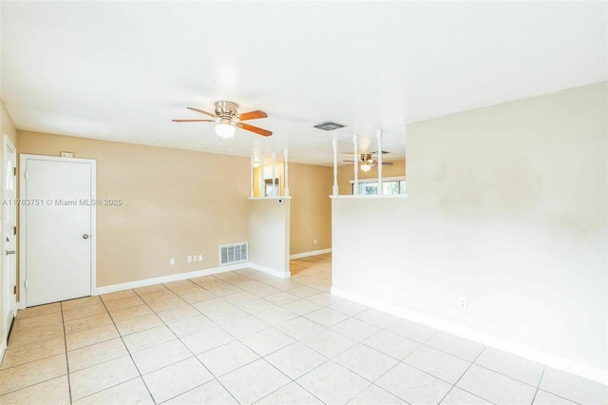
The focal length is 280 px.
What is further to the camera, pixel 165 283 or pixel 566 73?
pixel 165 283

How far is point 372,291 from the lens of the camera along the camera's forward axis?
404 centimetres

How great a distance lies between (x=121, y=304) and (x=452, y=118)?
203 inches

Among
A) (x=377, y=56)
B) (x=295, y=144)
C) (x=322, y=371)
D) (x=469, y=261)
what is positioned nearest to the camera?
(x=377, y=56)

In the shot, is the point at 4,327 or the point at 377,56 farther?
the point at 4,327

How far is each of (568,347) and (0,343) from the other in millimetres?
5268

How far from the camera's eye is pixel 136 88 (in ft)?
8.29

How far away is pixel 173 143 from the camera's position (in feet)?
15.9

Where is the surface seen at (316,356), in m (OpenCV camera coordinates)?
(0.13, 1.51, 2.76)

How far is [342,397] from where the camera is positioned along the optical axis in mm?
2172

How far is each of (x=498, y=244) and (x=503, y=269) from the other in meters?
0.25

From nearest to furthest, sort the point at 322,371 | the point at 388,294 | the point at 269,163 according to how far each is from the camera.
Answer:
the point at 322,371
the point at 388,294
the point at 269,163

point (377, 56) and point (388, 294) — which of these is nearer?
point (377, 56)

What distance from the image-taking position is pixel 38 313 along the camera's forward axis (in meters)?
3.83

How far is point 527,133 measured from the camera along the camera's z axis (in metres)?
2.71

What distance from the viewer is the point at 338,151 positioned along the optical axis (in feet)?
18.4

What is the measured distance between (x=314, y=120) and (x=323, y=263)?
167 inches

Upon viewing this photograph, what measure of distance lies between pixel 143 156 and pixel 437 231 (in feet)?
16.1

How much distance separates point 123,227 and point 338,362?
4.20 m

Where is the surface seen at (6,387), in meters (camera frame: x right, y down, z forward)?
(-2.43, 1.51, 2.29)

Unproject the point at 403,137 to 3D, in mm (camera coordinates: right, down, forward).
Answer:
(1573, -1031, 4438)

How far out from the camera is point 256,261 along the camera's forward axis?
20.6 feet

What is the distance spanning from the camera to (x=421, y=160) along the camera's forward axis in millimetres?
3520
